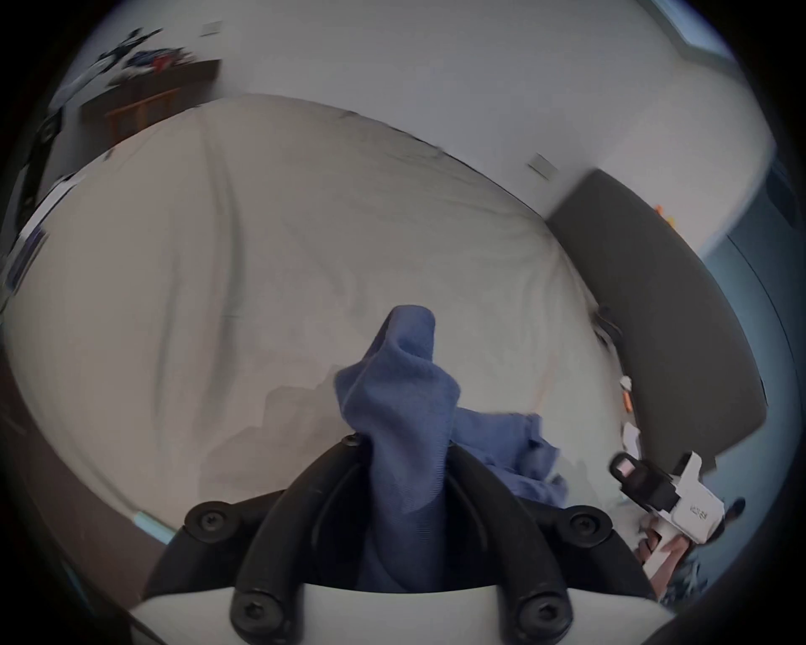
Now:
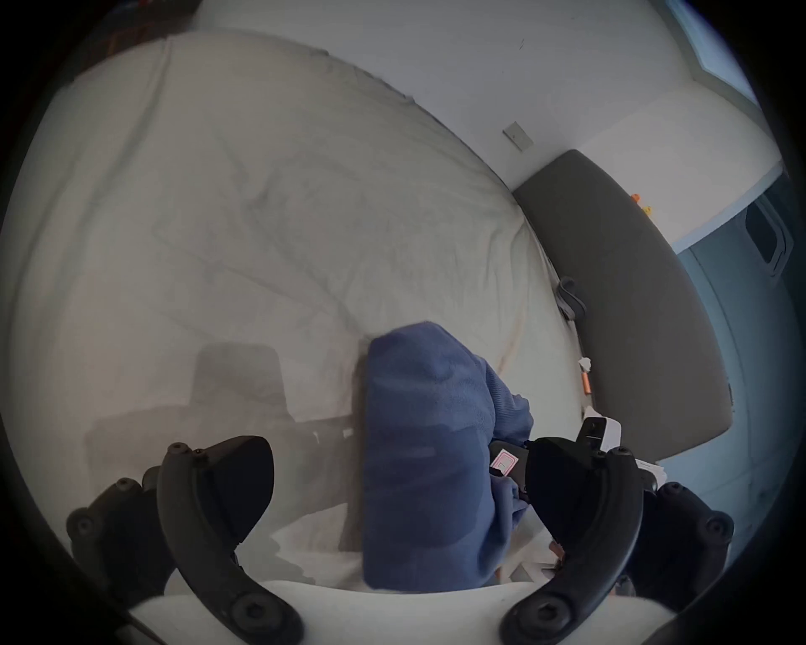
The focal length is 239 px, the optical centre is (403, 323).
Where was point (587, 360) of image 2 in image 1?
[627, 379]
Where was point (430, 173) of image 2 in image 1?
[468, 239]
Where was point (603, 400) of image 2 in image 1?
[645, 412]
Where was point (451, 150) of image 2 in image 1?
[483, 200]
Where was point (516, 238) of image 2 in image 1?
[550, 277]
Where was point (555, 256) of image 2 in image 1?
[592, 282]
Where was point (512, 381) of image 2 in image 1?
[545, 412]
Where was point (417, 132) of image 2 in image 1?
[451, 193]
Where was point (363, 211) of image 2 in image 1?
[424, 300]
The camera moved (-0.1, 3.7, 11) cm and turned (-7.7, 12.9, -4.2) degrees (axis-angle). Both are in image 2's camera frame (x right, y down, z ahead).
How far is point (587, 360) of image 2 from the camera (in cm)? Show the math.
In image 1: (627, 379)
Lens distortion: too large to triangulate
Depth by eye ~ 62.7 cm
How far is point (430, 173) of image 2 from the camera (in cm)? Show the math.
In image 1: (468, 239)
Lens distortion: too large to triangulate
Depth by eye ~ 41.6 cm
